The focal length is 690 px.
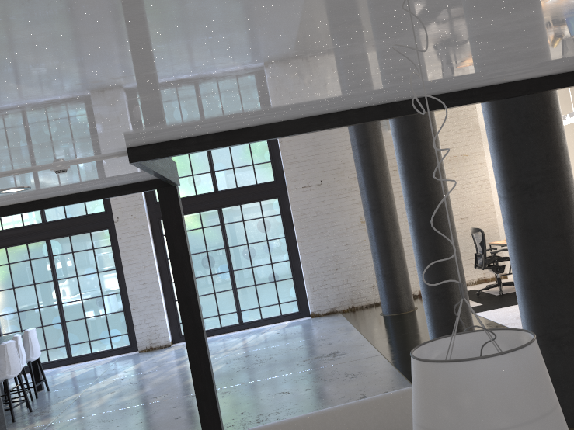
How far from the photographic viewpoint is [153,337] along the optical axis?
39.2 feet

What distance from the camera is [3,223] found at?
40.0 feet

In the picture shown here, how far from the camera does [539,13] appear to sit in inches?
91.4

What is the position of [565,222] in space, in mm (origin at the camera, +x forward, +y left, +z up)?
(4573, -1882, -50)

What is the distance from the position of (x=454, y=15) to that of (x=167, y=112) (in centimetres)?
131

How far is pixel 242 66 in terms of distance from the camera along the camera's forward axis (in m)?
2.34

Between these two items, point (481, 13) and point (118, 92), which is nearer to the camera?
point (481, 13)

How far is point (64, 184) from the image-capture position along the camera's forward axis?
488 cm

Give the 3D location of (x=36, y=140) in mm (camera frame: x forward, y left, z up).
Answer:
(3037, 1082, 320)

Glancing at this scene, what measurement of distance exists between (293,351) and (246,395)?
6.53 feet

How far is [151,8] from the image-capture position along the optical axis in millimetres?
1615

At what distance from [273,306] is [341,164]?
2816mm

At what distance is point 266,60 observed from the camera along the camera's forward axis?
7.61ft

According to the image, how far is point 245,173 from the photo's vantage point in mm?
12401

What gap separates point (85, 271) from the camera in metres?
12.2

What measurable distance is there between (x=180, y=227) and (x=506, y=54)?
3276 millimetres

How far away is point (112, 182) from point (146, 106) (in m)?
2.77

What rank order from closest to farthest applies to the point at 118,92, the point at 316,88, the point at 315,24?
1. the point at 315,24
2. the point at 118,92
3. the point at 316,88

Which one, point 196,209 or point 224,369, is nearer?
point 224,369

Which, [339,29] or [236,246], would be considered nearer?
[339,29]

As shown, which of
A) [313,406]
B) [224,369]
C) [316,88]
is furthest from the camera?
[224,369]

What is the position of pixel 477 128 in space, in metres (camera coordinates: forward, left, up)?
(12.29, -3.44, 1.56)

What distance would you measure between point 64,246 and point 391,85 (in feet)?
33.0
